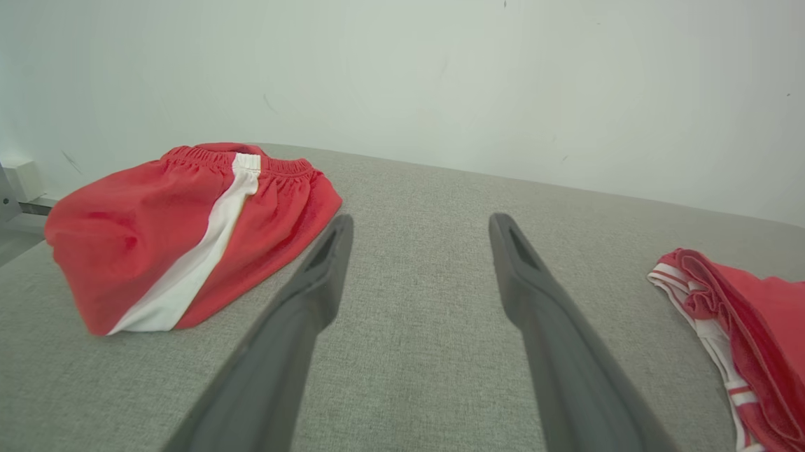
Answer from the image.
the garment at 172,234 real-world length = 214 millimetres
